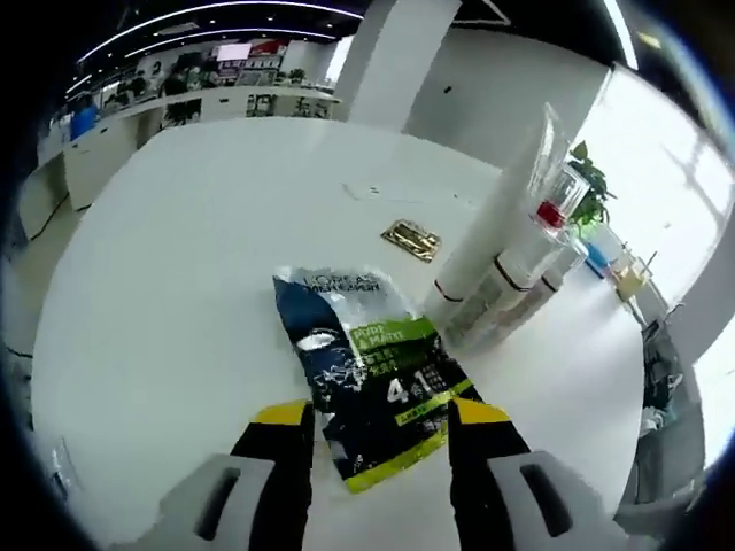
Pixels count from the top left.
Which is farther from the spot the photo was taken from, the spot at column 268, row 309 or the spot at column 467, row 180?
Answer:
spot at column 467, row 180
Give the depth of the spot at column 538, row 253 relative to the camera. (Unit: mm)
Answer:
118
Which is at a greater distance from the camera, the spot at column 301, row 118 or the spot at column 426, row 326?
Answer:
spot at column 301, row 118
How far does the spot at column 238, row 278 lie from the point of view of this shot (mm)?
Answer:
169
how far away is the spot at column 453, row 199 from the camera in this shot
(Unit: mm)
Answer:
434
